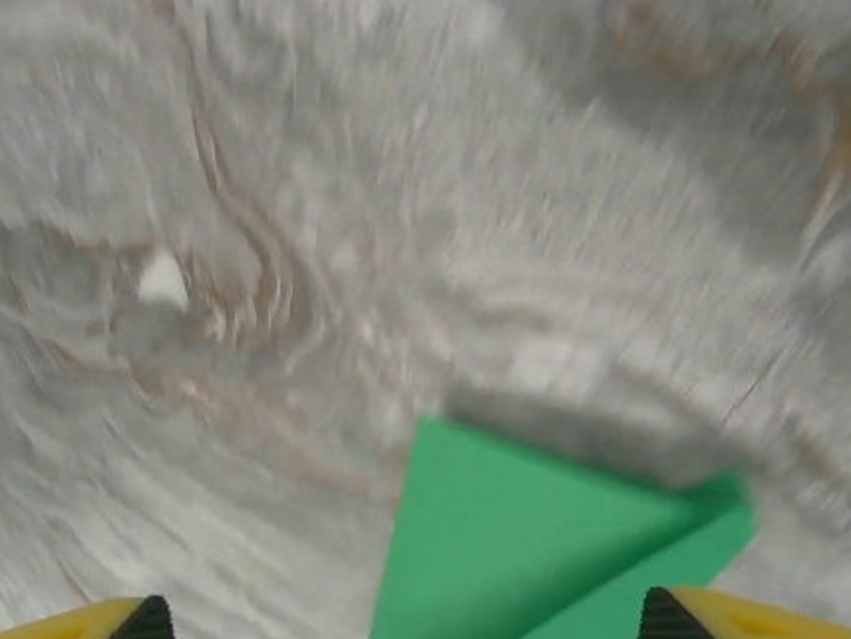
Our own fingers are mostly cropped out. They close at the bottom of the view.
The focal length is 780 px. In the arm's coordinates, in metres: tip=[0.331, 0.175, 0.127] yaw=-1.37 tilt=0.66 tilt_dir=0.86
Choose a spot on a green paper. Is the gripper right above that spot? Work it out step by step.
Green paper: pixel (525, 554)
Going straight down, the gripper lands at: (591, 504)
Error right in the image ~ -0.017 m
Error up in the image ~ -0.013 m
Image right, in the arm's axes = (cos(yaw), sin(yaw)) = (cos(-1.37), sin(-1.37)) = (0.199, -0.980)
Image up, in the arm's axes = (-sin(yaw), cos(yaw)) = (0.980, 0.199)
Move = error right * image right + error up * image up = -0.017 * (0.199, -0.980) + (-0.013) * (0.980, 0.199) = (-0.016, 0.014) m
Goal = tip + move = (0.331, 0.175) + (-0.016, 0.014) = (0.315, 0.189) m
Distance to move = sqrt((-0.016)**2 + 0.014**2) = 0.021 m
Lined up (within 0.02 m)? 0.021 >= 0.02, so no
